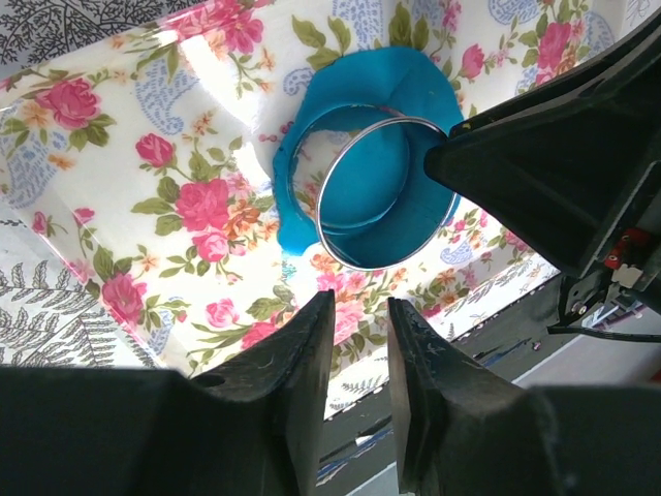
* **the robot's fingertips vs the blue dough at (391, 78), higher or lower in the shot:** lower
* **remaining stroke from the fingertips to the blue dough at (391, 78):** 10.9 cm
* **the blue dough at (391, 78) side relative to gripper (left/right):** right
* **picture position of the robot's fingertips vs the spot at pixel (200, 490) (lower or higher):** higher
